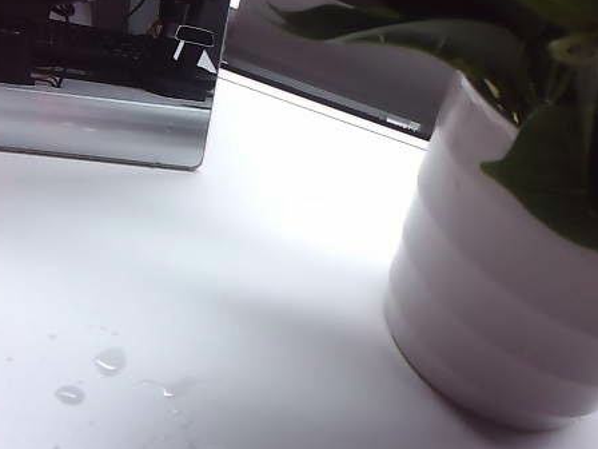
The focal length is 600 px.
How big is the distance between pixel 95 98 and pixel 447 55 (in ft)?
0.681

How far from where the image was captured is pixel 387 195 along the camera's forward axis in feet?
1.358

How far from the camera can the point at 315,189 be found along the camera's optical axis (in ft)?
1.297

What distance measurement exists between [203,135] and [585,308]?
9.10 inches

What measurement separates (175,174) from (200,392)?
0.511 feet

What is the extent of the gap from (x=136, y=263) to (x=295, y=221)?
0.340ft

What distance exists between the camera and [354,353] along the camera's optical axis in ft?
0.950

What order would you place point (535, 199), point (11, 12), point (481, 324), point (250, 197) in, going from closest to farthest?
point (535, 199) < point (481, 324) < point (11, 12) < point (250, 197)

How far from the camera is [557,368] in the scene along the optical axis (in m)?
0.240

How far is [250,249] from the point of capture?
32.8cm

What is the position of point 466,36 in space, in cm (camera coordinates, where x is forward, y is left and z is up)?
(18.9, -5.1, 5.8)

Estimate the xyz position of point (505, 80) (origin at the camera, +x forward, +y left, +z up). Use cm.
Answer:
(19.9, -6.7, 4.6)

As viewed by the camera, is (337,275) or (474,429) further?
(337,275)

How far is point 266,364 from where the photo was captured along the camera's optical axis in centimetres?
26.8

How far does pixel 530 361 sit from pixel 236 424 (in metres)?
0.120

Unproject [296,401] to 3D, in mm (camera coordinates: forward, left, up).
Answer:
(257, 1, -76)

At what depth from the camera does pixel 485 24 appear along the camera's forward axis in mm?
187

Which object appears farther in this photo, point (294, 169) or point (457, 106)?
point (294, 169)

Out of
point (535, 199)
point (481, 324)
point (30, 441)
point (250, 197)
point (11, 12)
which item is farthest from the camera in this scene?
point (250, 197)

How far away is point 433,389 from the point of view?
285 millimetres

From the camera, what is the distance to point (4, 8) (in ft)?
0.957

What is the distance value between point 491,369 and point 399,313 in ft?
0.174

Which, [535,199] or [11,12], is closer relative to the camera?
[535,199]
